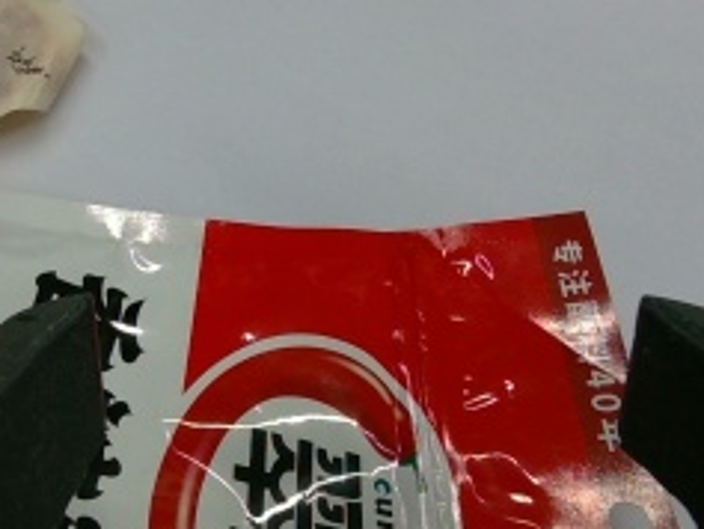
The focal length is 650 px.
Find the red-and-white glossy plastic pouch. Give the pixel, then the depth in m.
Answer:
[301,420], 0.142 m

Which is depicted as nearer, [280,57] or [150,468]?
[150,468]

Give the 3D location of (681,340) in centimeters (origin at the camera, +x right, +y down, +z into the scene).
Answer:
(4.2, 1.0, 8.6)

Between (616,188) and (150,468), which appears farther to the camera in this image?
(616,188)

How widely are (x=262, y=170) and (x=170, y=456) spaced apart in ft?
0.292

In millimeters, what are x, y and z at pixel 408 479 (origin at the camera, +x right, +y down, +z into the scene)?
(12, 46, 137)

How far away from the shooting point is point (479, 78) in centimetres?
24.0

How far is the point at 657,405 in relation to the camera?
9.1cm

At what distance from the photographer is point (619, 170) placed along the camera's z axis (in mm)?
226

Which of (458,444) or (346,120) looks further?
(346,120)

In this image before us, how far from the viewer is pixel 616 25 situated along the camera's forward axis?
0.283m

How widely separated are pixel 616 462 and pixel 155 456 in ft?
0.319

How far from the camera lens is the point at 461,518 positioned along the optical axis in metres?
0.132

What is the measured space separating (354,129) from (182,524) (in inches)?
5.17

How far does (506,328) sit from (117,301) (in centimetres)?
9.4

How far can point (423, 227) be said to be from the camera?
0.624ft

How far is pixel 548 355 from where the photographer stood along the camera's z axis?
0.504ft

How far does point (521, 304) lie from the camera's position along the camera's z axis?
16.2 cm
